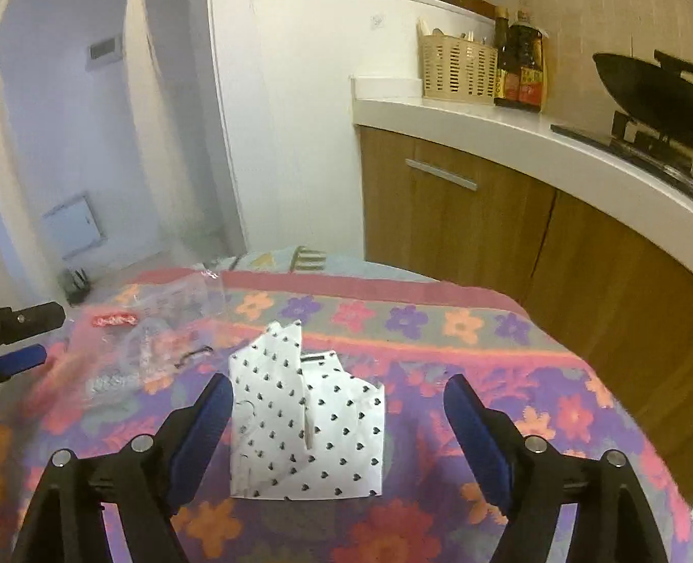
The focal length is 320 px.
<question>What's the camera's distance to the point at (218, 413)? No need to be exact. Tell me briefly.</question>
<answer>9 cm, roughly.</answer>
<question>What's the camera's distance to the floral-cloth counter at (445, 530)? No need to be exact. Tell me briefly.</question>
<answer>10 cm, roughly.</answer>
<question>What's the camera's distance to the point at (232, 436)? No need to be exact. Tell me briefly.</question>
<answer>14 cm, roughly.</answer>
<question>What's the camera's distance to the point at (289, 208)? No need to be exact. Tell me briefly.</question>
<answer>57 cm, roughly.</answer>
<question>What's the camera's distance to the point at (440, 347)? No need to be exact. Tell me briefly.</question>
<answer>19 cm, roughly.</answer>
